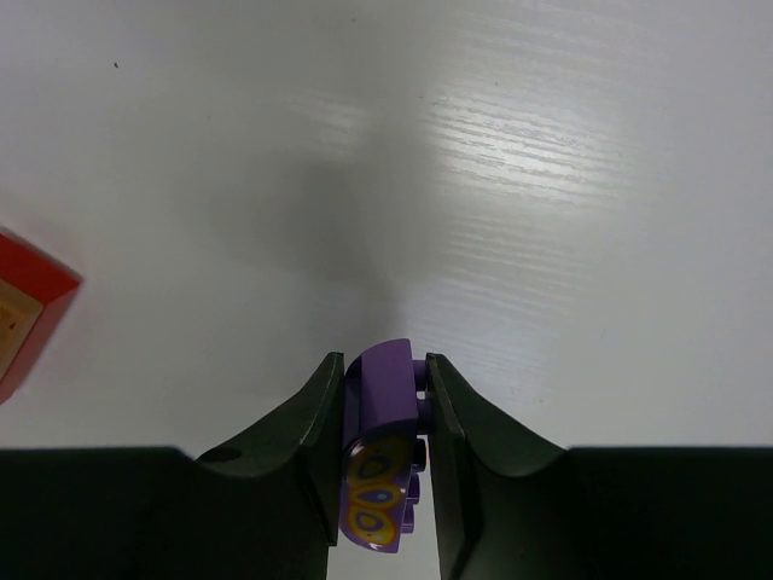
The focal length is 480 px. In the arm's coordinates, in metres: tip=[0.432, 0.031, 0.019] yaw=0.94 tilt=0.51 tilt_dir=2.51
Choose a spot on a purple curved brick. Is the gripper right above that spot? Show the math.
Purple curved brick: at (384, 417)
Going straight down, the gripper lands at: (386, 364)
Gap right in the image ≈ 0.000 m
Gap up in the image ≈ 0.002 m
Image right, in the arm's axes = (cos(yaw), sin(yaw)) = (cos(0.94), sin(0.94)) = (0.590, 0.808)
Image up, in the arm's axes = (-sin(yaw), cos(yaw)) = (-0.808, 0.590)
Move = gap right × image right + gap up × image up = 0.000 × (0.590, 0.808) + 0.002 × (-0.808, 0.590) = (-0.002, 0.001) m
Target = tip + move = (0.432, 0.031) + (-0.002, 0.001) = (0.430, 0.032) m
Distance to move = √((-0.002)² + 0.001²) = 0.002 m
Lined up (within 0.02 m)? 0.002 < 0.02, so yes
